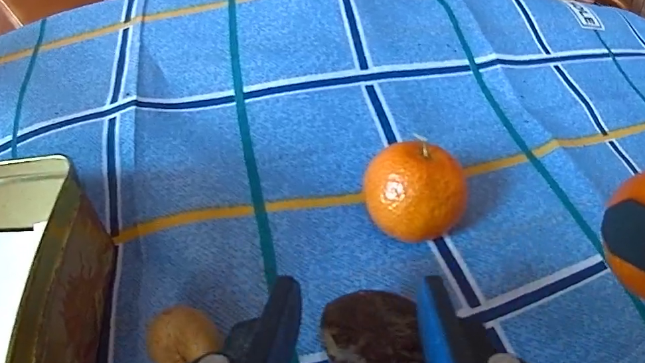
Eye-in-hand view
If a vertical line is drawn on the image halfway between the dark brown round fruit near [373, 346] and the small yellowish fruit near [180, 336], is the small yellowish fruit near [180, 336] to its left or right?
Left.
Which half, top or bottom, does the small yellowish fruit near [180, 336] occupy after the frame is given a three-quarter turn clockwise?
Bottom.
